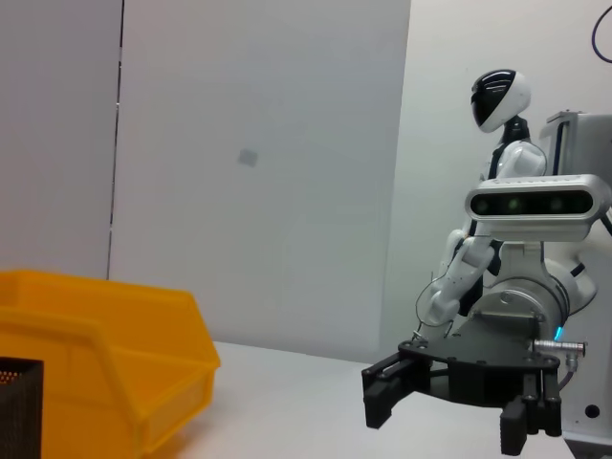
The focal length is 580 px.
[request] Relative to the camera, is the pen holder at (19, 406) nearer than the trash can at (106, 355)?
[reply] Yes.
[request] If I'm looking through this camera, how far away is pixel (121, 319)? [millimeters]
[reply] 539 millimeters.
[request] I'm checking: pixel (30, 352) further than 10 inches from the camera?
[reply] Yes.
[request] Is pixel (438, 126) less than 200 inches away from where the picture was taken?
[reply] Yes.
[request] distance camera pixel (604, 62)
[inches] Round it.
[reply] 92 inches.
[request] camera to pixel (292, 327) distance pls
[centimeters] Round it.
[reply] 82 centimeters.
